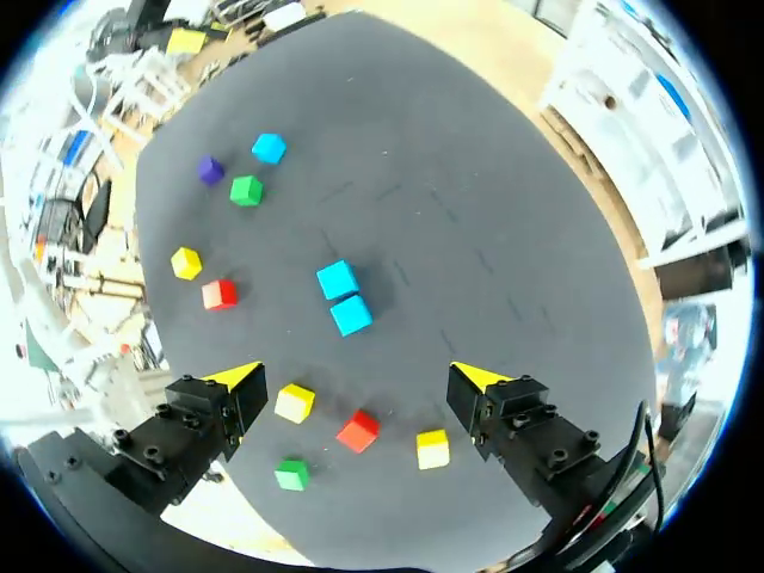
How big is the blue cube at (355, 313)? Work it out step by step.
Real size: about 3.2 cm
Edge pixels: (336, 323), (366, 308)
Size in pixels = sqrt((366 - 336)^2 + (323 - 308)^2) = 34 px
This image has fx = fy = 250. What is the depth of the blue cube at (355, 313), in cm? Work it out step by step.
Depth = focal length * real size / size in pixels = 250 * 3.2 / 34 = 23.5 cm
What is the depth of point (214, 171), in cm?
29.8
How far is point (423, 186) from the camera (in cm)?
27.2
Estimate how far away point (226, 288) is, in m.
0.274
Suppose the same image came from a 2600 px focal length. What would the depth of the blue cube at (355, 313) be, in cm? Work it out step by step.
Depth = focal length * real size / size in pixels = 2600 * 3.2 / 34 = 244.7 cm
